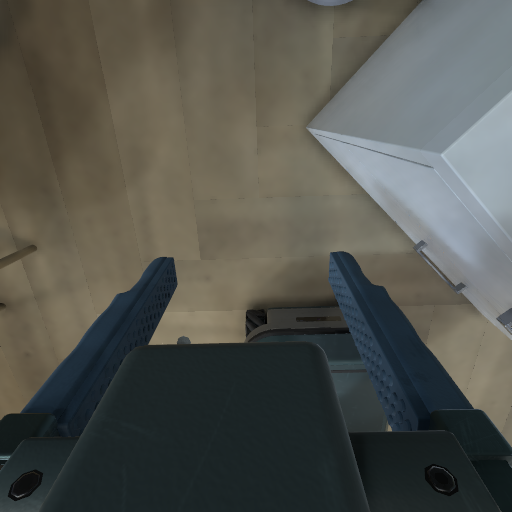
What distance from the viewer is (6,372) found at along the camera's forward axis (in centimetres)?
125.4

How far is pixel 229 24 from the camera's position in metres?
0.79

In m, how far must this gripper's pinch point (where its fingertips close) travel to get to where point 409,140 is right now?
0.21

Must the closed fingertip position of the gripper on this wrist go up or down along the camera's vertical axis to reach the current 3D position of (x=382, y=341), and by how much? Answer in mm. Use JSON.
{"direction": "down", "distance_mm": 20}

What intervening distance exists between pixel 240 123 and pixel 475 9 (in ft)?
1.93

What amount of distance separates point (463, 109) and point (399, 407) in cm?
25.0

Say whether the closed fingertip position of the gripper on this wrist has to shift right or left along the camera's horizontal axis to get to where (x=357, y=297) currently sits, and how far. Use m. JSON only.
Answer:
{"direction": "right", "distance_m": 0.041}

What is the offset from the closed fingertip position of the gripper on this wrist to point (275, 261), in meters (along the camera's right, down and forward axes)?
(0.067, 0.011, 0.879)

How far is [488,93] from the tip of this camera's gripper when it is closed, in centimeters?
21.6

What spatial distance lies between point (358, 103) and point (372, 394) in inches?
31.01

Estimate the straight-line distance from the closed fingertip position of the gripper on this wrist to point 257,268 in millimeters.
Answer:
890

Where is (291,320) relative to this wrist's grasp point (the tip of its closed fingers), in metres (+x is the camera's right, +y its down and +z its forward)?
(0.113, 0.195, 0.822)

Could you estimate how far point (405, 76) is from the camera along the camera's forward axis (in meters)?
0.43

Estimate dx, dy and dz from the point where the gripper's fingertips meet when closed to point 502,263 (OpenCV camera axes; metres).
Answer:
(0.254, 0.001, 0.155)

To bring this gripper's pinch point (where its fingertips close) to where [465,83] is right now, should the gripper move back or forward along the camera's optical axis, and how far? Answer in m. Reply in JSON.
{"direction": "forward", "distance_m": 0.099}

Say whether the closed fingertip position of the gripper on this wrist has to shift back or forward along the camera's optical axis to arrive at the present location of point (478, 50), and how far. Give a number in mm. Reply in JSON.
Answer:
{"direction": "forward", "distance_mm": 125}

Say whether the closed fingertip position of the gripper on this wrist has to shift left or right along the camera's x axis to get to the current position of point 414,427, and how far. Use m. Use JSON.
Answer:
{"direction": "right", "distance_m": 0.039}

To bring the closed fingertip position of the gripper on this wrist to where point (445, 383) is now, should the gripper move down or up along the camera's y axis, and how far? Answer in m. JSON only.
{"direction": "down", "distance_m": 0.026}

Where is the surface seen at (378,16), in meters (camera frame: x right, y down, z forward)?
(0.301, -0.589, 0.780)

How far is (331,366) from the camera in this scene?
889mm
